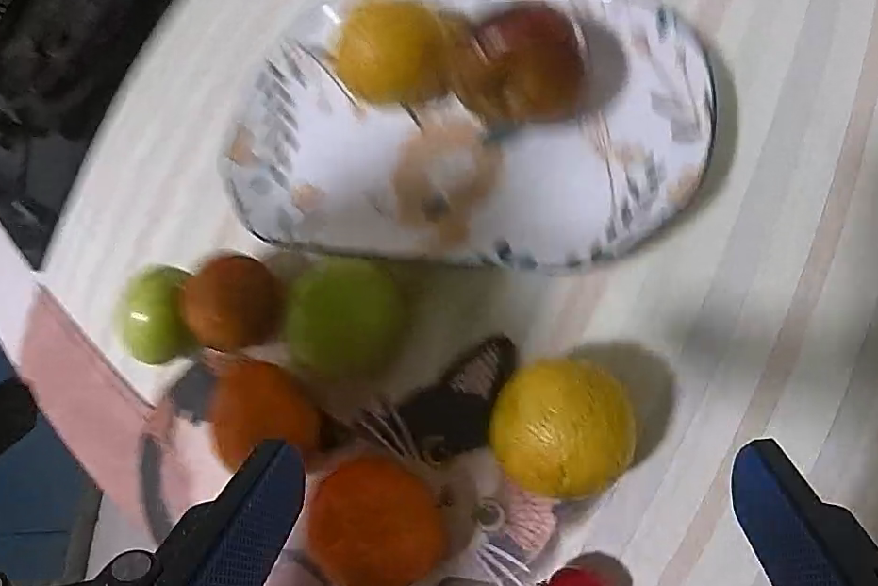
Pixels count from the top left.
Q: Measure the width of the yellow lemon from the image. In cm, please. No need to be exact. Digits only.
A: 6
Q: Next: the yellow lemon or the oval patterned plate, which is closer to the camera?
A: yellow lemon
